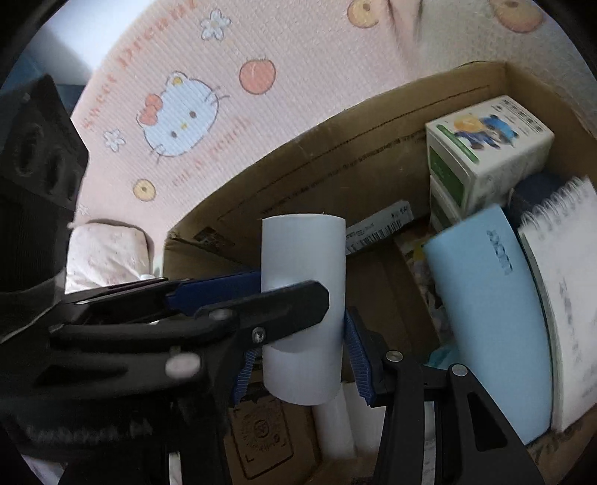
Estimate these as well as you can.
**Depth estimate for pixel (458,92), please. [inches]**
3.3 inches

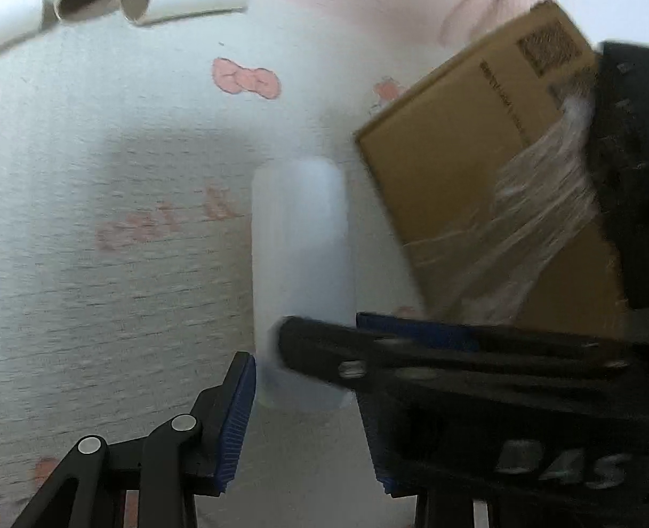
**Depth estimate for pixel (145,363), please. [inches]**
4.4 inches

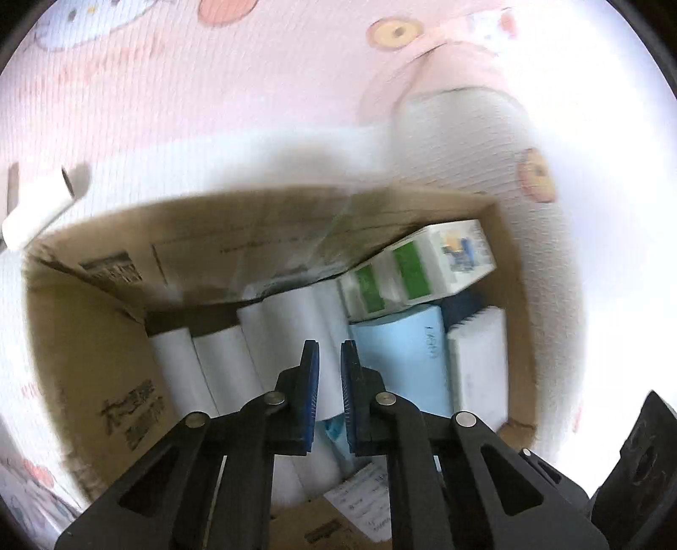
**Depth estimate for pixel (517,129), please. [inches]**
7.2 inches

